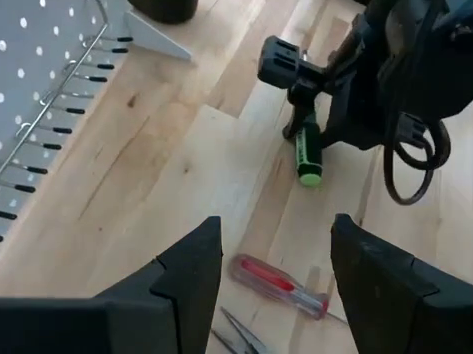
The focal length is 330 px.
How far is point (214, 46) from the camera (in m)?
0.43
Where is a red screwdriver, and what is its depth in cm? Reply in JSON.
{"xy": [276, 284], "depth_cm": 28.6}
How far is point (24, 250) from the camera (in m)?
0.28
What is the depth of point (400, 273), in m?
0.07
